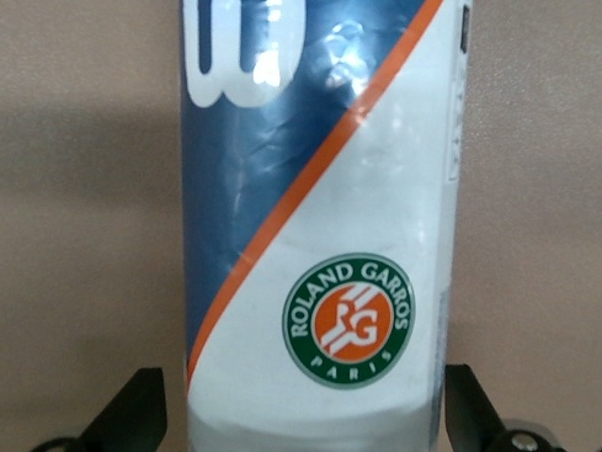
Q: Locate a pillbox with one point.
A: The camera can't see the pillbox from here.
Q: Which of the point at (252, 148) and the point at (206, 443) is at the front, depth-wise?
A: the point at (252, 148)
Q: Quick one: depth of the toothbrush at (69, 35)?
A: This photo doesn't show any toothbrush.
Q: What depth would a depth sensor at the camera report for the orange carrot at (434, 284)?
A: This photo doesn't show any orange carrot.
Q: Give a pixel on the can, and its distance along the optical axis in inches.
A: (321, 214), 3.8 inches
